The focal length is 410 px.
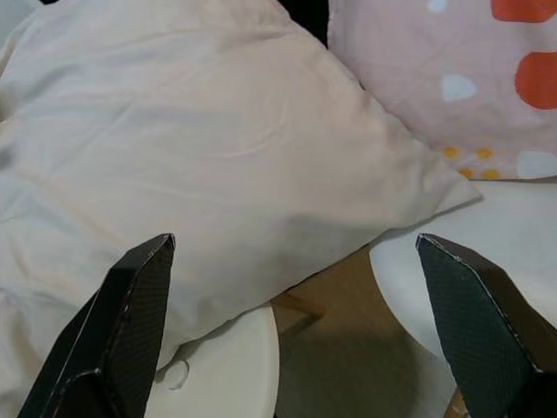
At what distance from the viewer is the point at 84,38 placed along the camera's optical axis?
37.5cm

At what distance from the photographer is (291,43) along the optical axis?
1.234 feet

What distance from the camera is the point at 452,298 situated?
0.10m

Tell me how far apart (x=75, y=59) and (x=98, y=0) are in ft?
0.22

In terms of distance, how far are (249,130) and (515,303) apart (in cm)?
26.9

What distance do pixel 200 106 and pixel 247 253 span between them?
126mm

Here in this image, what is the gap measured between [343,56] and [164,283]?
1.068 ft

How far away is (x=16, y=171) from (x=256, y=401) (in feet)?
0.95

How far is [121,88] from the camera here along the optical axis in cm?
34.7

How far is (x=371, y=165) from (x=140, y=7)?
10.02 inches

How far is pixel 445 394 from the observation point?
799mm

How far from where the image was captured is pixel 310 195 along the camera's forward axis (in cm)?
32.6

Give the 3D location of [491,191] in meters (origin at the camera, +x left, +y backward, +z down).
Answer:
(-0.188, -0.372, -0.016)

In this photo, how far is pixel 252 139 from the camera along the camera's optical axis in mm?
327

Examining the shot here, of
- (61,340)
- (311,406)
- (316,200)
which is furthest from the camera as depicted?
(311,406)

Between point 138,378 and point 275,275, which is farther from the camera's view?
point 275,275

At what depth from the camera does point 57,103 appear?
36.9 centimetres

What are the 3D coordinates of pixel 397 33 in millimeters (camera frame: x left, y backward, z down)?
(-96, -333, -143)

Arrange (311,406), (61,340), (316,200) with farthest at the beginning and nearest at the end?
(311,406)
(316,200)
(61,340)

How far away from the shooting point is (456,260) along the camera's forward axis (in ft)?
0.32

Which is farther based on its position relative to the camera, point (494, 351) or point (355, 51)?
point (355, 51)

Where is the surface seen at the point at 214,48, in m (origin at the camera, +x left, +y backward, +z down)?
(0.056, -0.347, -0.138)

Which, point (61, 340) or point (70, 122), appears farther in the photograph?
point (70, 122)
